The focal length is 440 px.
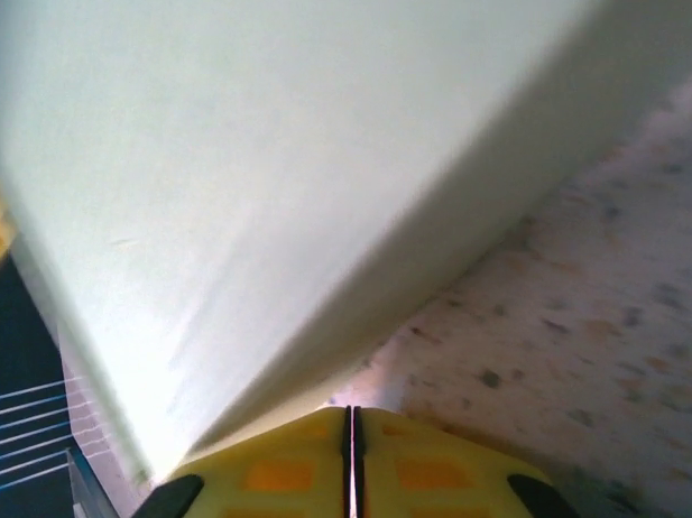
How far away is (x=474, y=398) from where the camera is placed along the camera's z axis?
7.8 centimetres

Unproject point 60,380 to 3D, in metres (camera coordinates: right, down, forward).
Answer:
(-0.372, 0.158, 0.563)

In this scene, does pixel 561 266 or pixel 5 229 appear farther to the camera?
pixel 5 229

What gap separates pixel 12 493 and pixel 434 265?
0.680m

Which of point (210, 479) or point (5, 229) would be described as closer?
point (210, 479)

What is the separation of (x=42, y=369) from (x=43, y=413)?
0.183 ft

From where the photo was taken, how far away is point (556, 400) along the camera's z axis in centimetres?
6.6

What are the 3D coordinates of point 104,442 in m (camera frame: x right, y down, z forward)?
(-0.204, 0.155, 0.366)

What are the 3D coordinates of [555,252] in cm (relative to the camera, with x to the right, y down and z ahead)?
(3.1, -0.1, 6.4)

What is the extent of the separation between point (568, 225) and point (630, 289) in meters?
0.012

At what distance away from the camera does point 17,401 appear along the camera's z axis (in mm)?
533

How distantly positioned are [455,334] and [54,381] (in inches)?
25.17

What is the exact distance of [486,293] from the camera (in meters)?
0.074

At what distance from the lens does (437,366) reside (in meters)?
0.083

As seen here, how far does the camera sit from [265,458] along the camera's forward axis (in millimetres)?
68

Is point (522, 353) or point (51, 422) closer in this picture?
point (522, 353)

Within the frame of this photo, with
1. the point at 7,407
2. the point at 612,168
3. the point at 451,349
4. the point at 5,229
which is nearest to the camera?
the point at 612,168

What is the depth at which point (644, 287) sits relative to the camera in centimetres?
5.6

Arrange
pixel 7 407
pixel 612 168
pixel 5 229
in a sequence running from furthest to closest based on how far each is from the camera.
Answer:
pixel 7 407, pixel 5 229, pixel 612 168

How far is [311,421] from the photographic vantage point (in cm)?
8.1

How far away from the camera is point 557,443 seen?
0.067 meters
